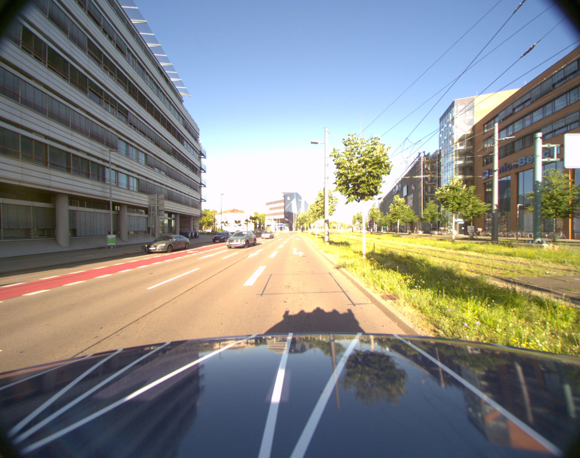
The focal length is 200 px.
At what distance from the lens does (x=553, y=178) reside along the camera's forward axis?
21.1 meters

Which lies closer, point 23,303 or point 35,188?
point 23,303

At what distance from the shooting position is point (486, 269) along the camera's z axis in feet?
28.6

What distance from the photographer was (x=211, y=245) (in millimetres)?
23798

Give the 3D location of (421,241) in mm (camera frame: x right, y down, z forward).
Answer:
(14604, 1148, 22812)

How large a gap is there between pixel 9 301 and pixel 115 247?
48.8 feet

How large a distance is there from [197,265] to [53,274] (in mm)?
6140

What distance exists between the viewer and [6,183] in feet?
36.8

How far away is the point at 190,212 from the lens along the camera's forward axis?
3624cm

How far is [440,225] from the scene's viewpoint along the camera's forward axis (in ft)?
171

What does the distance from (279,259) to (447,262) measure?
8.81 metres

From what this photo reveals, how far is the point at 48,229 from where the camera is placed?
46.7 ft

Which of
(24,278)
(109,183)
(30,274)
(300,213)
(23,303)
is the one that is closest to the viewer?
(23,303)

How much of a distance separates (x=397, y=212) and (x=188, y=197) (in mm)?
34290

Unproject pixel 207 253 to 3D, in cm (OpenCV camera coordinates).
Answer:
(-643, 171, 1565)

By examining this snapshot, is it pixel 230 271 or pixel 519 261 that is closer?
pixel 230 271

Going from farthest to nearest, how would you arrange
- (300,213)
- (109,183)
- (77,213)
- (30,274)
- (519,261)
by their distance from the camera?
(300,213)
(109,183)
(77,213)
(519,261)
(30,274)

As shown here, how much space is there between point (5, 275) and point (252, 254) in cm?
1093

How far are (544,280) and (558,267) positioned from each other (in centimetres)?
385

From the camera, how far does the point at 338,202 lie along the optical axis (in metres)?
19.7

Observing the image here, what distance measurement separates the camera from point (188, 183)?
1398 inches

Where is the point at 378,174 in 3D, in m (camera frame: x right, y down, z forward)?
(3.32, -2.14, 7.77)

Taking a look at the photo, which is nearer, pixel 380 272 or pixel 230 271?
pixel 380 272
